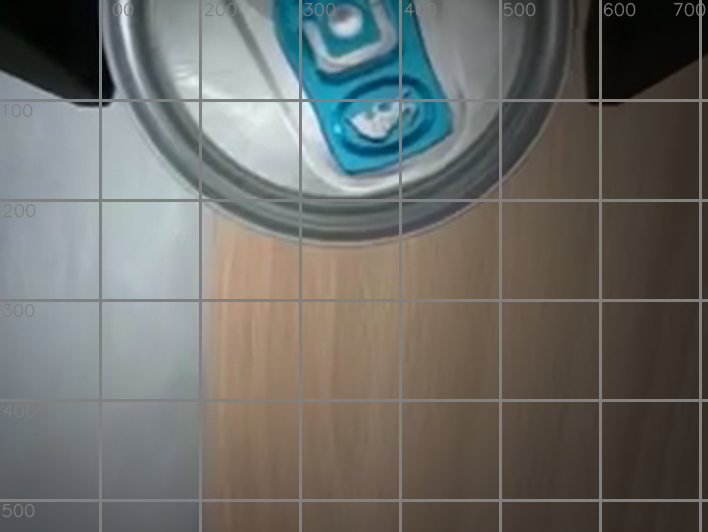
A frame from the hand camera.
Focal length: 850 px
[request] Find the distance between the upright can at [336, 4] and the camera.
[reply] ~9.1 cm
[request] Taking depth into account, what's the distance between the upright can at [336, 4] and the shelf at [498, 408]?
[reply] ~18.3 cm
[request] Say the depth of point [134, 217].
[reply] ~28.0 cm
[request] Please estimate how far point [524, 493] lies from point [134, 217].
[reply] ~15.2 cm
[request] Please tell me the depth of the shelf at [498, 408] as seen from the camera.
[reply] ~25.3 cm
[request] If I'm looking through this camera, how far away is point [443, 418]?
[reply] ~25.4 cm
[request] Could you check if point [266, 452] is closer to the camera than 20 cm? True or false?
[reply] false
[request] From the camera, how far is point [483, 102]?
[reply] ~9.6 cm
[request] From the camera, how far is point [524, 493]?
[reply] ~26.3 cm
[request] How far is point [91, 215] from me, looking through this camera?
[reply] ~28.0 cm
